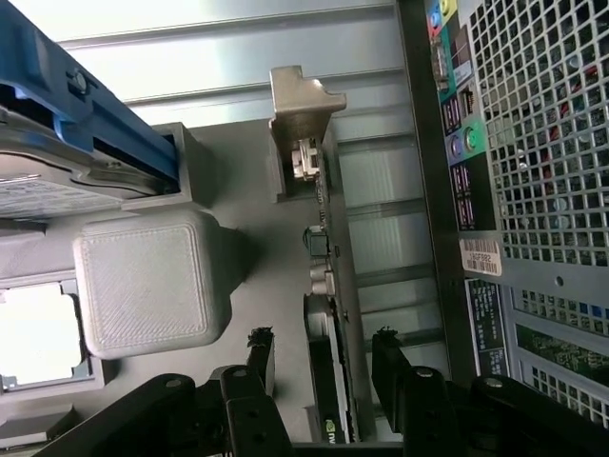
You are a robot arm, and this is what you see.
Between the gpu near (x=327, y=261) and the grey plastic holder near (x=184, y=164), the lens is nearest to the gpu.
In this image, the depth of pixel (x=215, y=347) is roughly 21 centimetres.
Pixel (x=530, y=443) appears at a camera distance of 8 centimetres.
Straight-line distance, the grey plastic holder near (x=184, y=164) to the gpu near (x=327, y=261): 8 centimetres.
The distance separating pixel (x=183, y=113) and pixel (x=507, y=346) is roughly 23 centimetres.
The camera sees pixel (x=577, y=379) at a depth of 16 centimetres.
Measured from the camera, pixel (x=183, y=113) is 22 centimetres away.
In the real scene, pixel (x=577, y=379) and pixel (x=28, y=170) are separated by 22 centimetres, point to point.
